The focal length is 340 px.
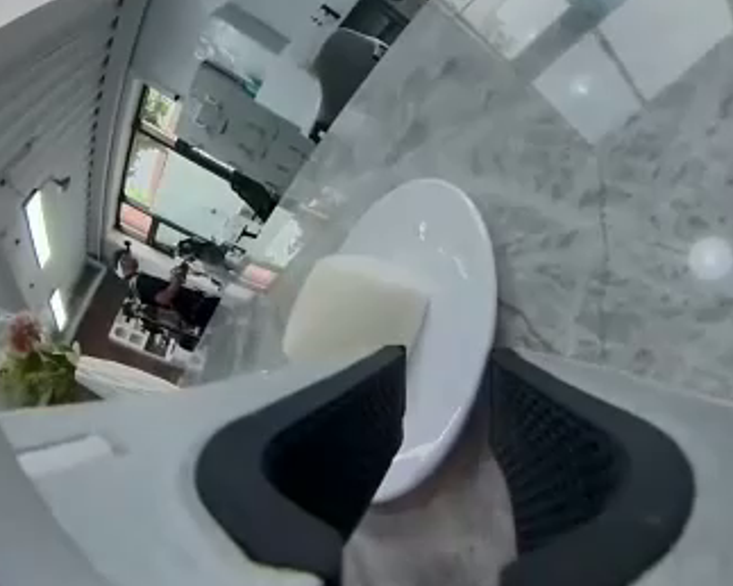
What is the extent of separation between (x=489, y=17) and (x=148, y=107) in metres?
4.633

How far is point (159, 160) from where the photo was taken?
13.417 feet

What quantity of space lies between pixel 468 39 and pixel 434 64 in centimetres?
4.4

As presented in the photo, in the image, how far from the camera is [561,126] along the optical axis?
0.373ft

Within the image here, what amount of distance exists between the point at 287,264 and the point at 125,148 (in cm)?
495.1

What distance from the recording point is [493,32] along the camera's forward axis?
0.182 meters

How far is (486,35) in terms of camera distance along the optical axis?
0.620ft

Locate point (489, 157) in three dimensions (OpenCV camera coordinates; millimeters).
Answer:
(58, -63, 149)

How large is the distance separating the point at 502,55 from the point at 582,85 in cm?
8.0

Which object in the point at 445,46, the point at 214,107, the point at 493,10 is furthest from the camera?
the point at 214,107

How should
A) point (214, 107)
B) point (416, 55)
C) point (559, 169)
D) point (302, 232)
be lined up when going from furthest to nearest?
point (214, 107)
point (302, 232)
point (416, 55)
point (559, 169)

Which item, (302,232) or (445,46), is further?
(302,232)

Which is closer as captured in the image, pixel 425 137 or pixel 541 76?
pixel 541 76

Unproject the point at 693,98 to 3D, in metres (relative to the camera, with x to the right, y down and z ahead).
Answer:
(0.103, -0.055, 0.066)

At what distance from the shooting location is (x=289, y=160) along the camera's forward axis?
3.177 meters

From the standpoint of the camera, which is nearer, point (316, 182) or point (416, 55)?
point (416, 55)

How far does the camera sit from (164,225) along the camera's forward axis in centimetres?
500.9

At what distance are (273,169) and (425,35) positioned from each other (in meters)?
3.278

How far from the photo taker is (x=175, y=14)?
2373 millimetres

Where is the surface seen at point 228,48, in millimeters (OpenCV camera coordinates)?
(-1262, -1906, 2375)

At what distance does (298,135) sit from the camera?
2.918 metres

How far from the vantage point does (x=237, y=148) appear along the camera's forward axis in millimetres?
3122

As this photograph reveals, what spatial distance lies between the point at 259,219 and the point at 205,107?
1508 millimetres
